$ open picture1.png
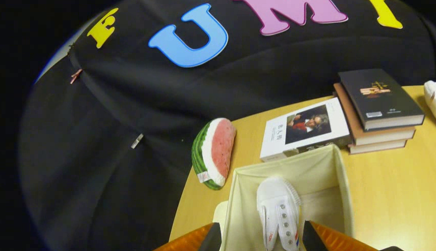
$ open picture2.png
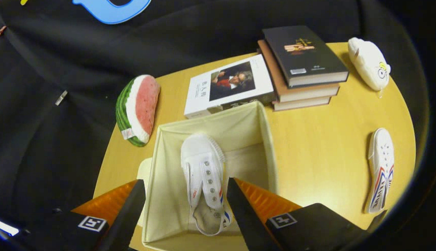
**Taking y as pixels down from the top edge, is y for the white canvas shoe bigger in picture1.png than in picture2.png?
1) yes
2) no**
1

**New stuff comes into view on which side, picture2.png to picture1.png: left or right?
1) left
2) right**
1

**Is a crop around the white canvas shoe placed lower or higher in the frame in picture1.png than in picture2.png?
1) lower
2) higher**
1

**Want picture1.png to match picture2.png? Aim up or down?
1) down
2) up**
1

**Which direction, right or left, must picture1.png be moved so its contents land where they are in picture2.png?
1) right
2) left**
2

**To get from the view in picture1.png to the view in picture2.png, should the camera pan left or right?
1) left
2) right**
2

